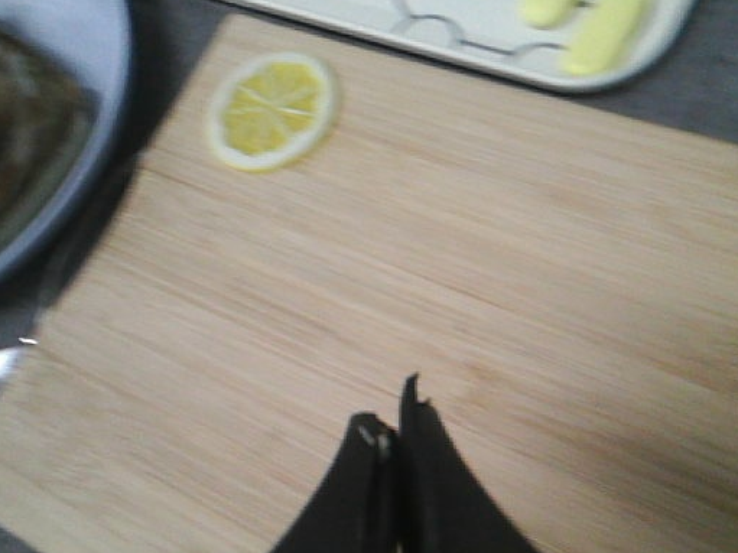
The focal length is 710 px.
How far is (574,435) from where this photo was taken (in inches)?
9.44

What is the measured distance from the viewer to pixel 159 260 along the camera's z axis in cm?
30.6

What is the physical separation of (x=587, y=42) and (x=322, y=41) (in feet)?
0.368

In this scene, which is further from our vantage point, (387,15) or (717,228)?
(387,15)

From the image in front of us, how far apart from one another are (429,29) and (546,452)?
18.8cm

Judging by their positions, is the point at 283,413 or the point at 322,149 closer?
the point at 283,413

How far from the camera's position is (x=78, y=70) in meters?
0.375

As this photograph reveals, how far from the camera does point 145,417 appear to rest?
286mm

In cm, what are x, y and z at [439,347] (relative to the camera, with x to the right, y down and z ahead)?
(2.6, 2.6, 26.1)

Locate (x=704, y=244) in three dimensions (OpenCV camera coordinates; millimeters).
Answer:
(116, -11, 245)

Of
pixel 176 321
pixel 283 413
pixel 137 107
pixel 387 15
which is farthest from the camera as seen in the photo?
pixel 137 107

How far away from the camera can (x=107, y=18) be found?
369 mm

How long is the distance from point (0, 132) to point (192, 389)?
0.154 m

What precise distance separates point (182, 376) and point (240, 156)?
95 millimetres

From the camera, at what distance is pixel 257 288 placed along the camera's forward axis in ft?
0.949

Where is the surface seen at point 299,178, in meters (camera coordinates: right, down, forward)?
(-0.029, -0.041, 0.299)

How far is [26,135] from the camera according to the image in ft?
1.093

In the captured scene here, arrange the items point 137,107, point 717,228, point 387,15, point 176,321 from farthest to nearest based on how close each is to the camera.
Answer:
point 137,107 → point 387,15 → point 176,321 → point 717,228

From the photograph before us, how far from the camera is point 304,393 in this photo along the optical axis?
271 millimetres

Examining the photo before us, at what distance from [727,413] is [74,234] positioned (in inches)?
11.12

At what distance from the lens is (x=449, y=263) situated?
0.270m

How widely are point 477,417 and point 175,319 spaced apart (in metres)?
0.130

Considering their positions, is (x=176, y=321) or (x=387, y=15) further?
(x=387, y=15)
